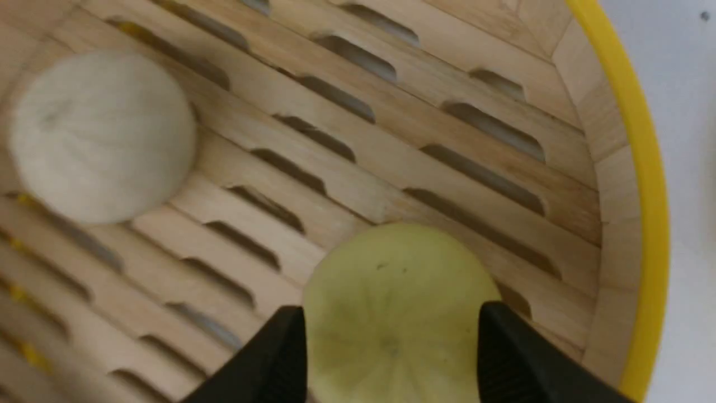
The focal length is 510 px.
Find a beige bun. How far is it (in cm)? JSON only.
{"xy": [101, 135], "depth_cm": 14.9}
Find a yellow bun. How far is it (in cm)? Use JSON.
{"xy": [397, 290], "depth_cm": 12.6}
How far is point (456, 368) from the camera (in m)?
0.12
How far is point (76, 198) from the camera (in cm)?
15.3
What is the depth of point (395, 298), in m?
0.13
